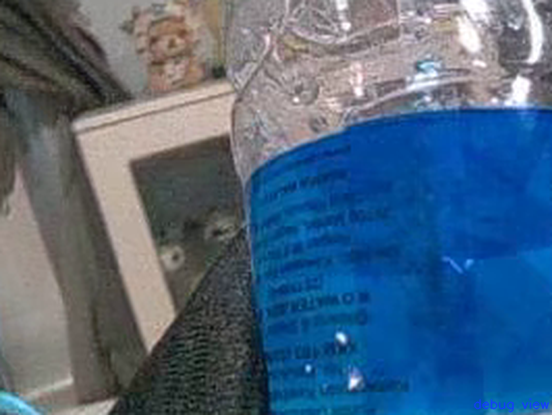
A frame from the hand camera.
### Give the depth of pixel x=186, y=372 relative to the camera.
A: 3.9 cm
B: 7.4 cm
B

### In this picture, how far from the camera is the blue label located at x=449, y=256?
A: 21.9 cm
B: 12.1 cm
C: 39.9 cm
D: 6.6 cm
D

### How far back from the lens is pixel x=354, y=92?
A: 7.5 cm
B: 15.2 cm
A

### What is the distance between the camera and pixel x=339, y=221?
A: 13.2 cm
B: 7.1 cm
B

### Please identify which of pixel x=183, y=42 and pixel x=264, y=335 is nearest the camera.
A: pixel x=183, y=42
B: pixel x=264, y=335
B

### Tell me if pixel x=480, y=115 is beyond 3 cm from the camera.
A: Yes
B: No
A

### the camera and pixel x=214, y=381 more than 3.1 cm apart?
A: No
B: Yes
B

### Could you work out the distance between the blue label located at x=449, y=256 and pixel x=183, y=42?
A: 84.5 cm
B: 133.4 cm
B

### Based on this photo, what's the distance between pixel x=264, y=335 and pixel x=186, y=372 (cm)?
0.8 cm

